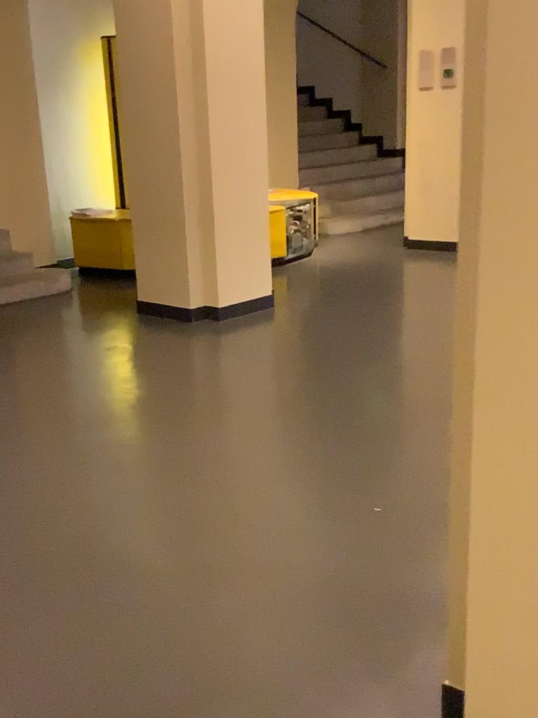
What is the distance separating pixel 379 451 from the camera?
3908mm

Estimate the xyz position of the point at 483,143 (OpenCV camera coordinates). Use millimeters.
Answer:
(395, -396, 1801)

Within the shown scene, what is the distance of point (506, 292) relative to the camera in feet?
5.82

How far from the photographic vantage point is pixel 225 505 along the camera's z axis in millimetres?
3443

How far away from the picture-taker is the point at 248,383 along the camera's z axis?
4832 millimetres

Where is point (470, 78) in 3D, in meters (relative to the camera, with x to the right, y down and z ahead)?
(0.37, -0.52, 1.82)

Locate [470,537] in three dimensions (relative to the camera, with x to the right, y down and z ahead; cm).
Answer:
(43, 38, 204)

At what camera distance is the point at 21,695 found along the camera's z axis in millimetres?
2333

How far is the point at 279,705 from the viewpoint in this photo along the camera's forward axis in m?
2.28

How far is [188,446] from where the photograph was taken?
4033 millimetres

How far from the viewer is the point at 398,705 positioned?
2277 mm

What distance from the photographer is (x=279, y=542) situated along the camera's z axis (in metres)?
3.15

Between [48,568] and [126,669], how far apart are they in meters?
0.66
